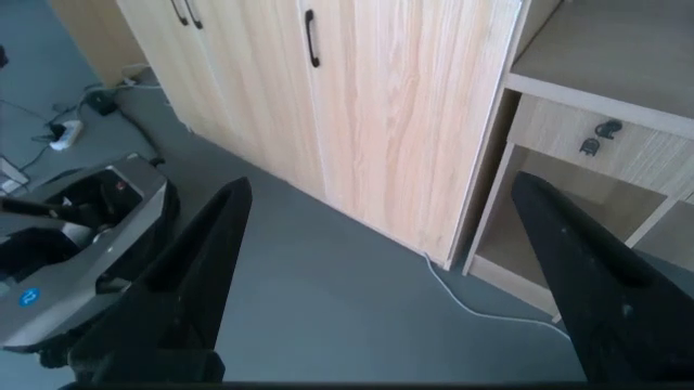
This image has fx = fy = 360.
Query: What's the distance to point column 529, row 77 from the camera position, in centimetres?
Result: 54.4
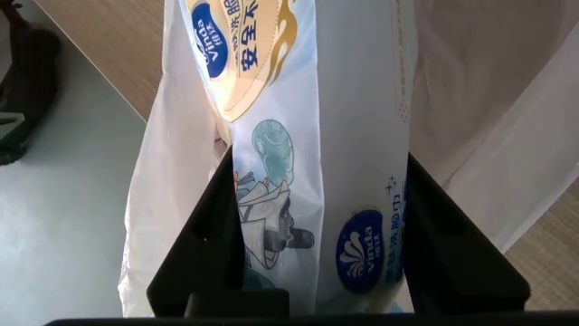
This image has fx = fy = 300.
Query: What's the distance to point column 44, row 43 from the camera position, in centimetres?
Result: 113.1
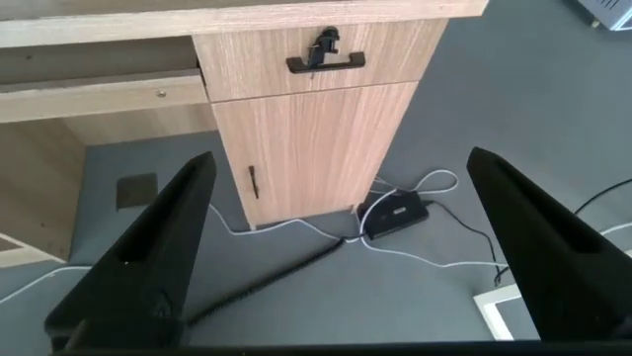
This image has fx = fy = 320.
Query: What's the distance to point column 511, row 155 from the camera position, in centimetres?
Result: 125.9
